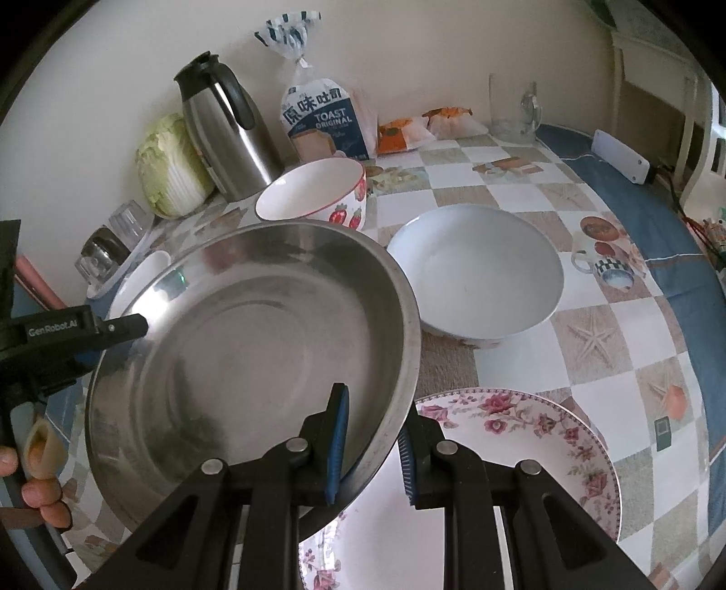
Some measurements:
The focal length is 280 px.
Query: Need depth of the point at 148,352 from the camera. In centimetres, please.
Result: The camera is 16.9 centimetres from the point at 148,352.
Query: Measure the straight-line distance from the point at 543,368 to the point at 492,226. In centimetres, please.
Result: About 10.7 centimetres, straight-line.
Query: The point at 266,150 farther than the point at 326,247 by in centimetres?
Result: Looks like 19.7 centimetres.
